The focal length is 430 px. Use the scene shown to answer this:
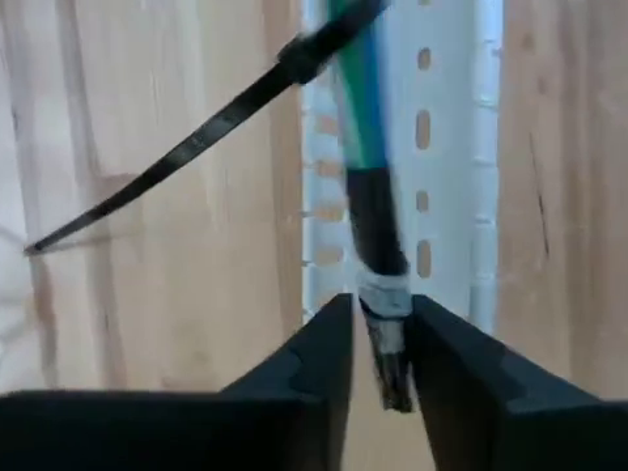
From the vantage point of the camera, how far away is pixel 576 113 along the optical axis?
0.439 ft

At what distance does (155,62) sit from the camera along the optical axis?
206 millimetres

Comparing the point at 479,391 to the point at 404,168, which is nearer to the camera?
the point at 479,391

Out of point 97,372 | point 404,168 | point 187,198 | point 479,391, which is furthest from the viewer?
point 97,372

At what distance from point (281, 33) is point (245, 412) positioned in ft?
0.566

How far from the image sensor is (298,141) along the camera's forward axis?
0.178 metres

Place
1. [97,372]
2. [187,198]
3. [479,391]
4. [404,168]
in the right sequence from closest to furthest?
[479,391], [404,168], [187,198], [97,372]

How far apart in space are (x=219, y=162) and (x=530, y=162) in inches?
5.10

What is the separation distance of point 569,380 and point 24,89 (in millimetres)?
302

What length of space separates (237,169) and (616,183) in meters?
0.146

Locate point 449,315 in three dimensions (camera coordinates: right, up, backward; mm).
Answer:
(28, -17, -87)

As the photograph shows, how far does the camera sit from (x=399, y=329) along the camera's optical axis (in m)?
0.092

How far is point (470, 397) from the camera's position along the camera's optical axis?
0.062m

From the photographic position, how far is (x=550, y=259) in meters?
0.140

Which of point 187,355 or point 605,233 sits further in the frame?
point 187,355

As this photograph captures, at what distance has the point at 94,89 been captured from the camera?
0.223 m

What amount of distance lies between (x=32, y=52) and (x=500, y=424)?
0.941 feet

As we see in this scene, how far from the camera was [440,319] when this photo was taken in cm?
8.5

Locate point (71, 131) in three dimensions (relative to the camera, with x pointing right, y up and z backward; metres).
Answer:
(-0.129, 0.055, -0.233)

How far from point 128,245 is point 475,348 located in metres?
0.196

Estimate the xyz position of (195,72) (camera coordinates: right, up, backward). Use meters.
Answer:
(-0.054, 0.074, -0.197)

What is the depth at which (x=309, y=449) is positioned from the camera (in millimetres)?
37
